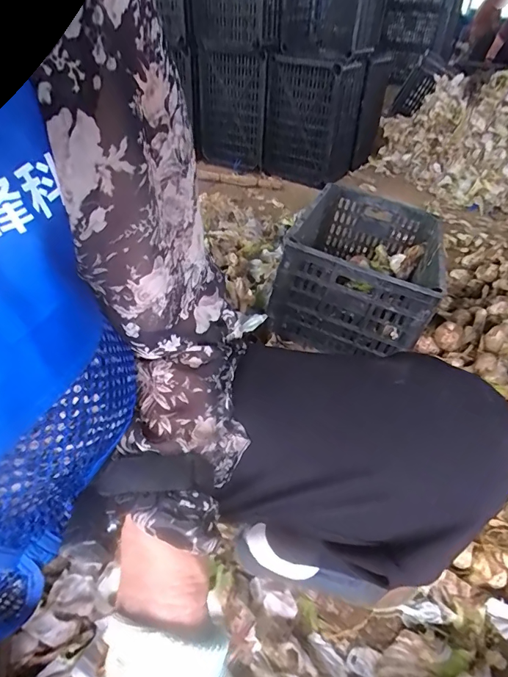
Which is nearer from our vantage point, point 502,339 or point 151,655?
point 151,655

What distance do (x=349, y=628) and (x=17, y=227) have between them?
58.9cm

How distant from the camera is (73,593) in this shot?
1.611 ft

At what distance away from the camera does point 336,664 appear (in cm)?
49.3

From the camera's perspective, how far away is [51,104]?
145 mm

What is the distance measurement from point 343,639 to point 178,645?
1.361ft

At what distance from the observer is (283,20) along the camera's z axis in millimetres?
1440

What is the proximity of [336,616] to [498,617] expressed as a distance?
20.7 centimetres

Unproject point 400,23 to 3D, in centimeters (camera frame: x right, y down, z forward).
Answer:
(79.8, -171.7, 224.1)

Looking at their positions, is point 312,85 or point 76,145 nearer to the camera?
point 76,145

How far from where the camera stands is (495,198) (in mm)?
1490

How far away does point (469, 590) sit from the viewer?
53.8 centimetres

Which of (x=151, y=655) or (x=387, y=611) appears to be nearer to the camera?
(x=151, y=655)

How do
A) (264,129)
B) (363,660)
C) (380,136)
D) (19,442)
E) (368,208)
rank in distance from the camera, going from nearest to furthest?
(19,442) < (363,660) < (368,208) < (264,129) < (380,136)

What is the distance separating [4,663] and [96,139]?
1.856ft

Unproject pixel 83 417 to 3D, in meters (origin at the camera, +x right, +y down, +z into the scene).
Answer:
(-0.090, 0.042, 0.217)

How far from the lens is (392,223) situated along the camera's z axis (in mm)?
1075

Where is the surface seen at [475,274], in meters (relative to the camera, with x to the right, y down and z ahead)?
(0.632, -0.181, 1.174)

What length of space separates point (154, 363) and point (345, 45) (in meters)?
1.60

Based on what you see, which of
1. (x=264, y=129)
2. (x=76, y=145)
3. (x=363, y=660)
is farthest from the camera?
(x=264, y=129)

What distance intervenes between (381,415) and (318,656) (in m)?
0.41

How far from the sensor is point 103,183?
0.17 m

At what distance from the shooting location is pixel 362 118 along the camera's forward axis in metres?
1.83
